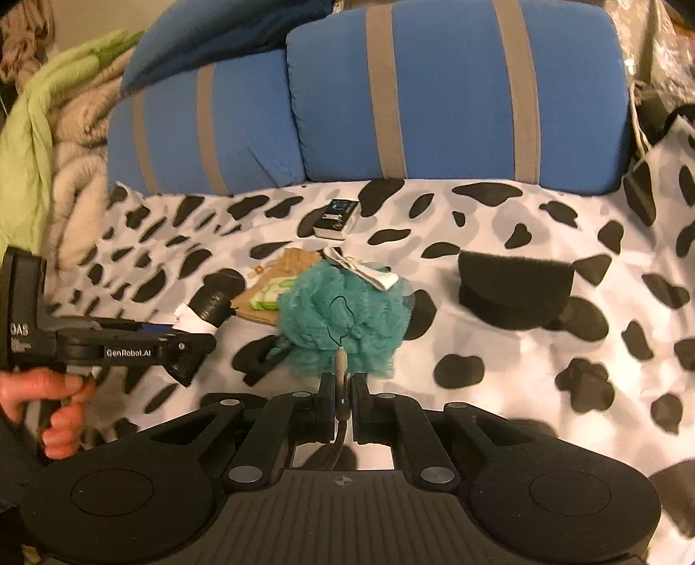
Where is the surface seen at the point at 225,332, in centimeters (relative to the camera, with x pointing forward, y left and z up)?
(39.6, 15.6, -6.3)

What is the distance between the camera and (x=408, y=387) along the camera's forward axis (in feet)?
0.94

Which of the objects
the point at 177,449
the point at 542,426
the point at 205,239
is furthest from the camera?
the point at 205,239

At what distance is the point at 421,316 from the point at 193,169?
603mm

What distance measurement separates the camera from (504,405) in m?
0.24

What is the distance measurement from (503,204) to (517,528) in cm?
44.3

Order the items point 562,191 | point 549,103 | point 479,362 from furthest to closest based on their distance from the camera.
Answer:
1. point 562,191
2. point 549,103
3. point 479,362

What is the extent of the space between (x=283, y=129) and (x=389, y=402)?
0.60m

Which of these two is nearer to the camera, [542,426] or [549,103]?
[542,426]

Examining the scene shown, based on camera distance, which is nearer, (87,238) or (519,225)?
(519,225)

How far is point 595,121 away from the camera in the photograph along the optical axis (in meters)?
0.34

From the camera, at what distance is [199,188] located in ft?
2.24

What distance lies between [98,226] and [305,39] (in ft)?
2.21

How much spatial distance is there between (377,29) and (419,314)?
1.479ft

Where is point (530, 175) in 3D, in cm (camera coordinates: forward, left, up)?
(43.5, -28.4, 17.1)

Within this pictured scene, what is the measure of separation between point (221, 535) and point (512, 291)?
0.980 ft

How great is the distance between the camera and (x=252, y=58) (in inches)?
20.82

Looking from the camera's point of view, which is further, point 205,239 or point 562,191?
point 205,239

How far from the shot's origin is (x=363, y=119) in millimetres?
495

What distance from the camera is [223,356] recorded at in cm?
36.7

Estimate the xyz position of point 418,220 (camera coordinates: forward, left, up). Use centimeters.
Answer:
(46.4, -10.3, 9.1)

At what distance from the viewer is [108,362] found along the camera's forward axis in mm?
176

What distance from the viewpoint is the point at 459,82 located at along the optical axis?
0.40 m
